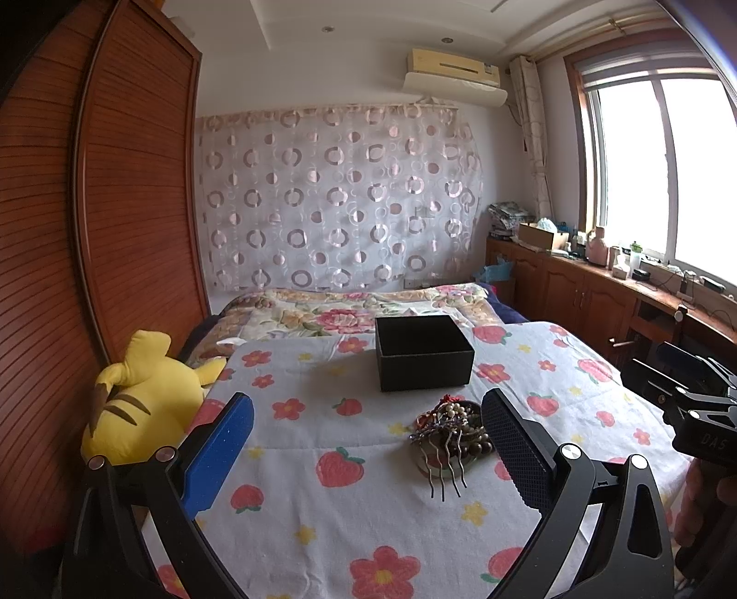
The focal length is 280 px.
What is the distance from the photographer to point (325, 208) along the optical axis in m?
2.028

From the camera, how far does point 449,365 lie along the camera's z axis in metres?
0.361

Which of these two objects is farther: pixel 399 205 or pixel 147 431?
pixel 399 205

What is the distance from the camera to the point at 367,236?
2.153m

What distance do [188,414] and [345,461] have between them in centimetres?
48.5

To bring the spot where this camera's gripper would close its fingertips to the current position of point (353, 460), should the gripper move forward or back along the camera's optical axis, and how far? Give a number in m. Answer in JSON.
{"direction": "forward", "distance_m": 0.137}

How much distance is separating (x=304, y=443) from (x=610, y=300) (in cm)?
155.1

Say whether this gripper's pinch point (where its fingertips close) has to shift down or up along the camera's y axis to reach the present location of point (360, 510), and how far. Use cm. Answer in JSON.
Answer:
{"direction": "down", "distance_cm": 14.3}

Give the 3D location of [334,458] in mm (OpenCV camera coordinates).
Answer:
(-35, 153, 269)

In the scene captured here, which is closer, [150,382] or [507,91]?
[150,382]

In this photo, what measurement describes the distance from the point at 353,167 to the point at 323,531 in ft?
7.126

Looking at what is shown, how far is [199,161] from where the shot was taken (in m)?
1.717

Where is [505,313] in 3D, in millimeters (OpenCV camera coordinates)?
(667, 0, 1265)

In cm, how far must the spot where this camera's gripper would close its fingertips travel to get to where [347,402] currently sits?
24.2

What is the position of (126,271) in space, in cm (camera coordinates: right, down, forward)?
(-75.3, -13.1, 64.0)

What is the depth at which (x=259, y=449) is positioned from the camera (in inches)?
10.82

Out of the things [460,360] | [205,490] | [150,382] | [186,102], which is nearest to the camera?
[205,490]

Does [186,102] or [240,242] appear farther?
[240,242]

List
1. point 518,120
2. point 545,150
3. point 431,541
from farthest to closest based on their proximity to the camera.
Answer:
point 518,120 > point 545,150 > point 431,541

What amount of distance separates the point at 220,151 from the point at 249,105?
43.8cm

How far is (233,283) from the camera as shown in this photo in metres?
2.133

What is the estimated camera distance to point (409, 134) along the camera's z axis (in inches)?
73.94

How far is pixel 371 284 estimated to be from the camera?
230.0cm

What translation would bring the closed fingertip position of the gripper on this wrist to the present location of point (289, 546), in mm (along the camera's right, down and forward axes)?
(-66, 160, 40)

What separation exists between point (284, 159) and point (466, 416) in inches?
84.19

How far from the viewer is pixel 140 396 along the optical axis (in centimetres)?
45.4

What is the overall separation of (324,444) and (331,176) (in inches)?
80.37
